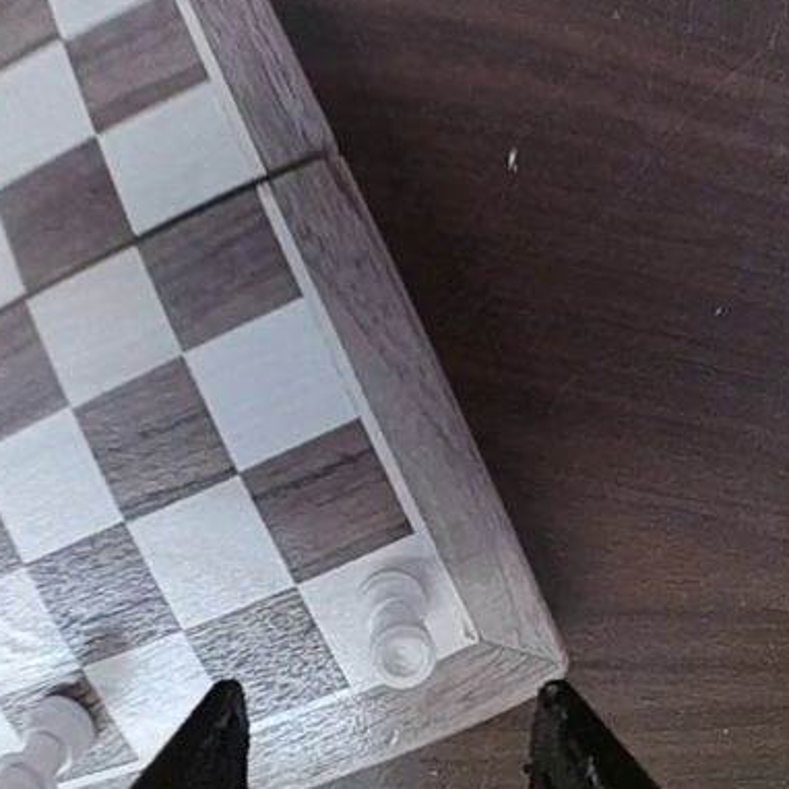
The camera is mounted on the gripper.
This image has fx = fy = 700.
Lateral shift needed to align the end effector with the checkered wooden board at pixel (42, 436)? Left 0.082 m
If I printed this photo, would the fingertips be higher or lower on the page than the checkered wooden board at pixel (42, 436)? Lower
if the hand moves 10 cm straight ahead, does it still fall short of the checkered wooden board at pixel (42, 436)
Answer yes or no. No
